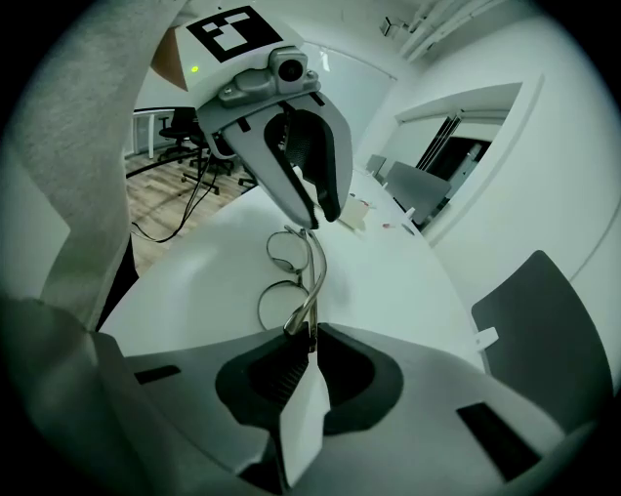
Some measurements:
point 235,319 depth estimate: 11 centimetres
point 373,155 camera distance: 183 centimetres
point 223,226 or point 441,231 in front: point 223,226
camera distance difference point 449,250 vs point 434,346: 33 centimetres
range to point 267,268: 15 centimetres
